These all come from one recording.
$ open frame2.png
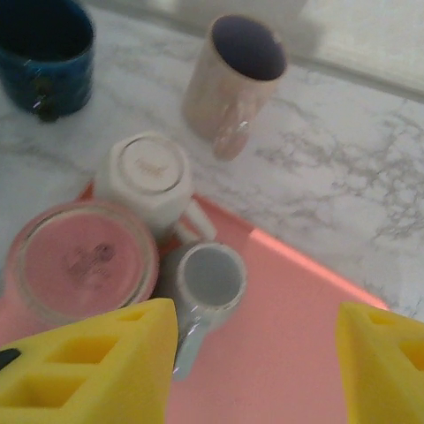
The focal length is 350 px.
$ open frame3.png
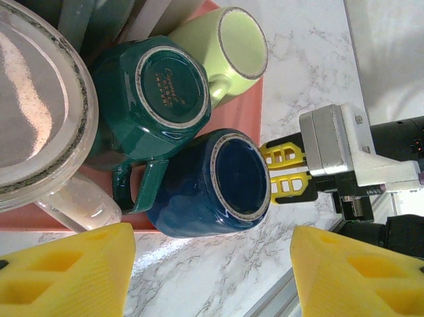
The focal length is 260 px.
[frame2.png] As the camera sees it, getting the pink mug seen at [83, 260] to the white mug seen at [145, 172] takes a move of 2.7 centimeters right, 5.8 centimeters up and 3.8 centimeters forward.
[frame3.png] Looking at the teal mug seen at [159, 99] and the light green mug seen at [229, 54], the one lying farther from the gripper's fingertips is the light green mug.
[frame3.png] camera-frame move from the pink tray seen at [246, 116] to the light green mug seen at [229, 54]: 3.5 centimeters left, 2.0 centimeters up and 15.9 centimeters back
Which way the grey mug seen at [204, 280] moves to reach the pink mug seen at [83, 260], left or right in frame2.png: left.
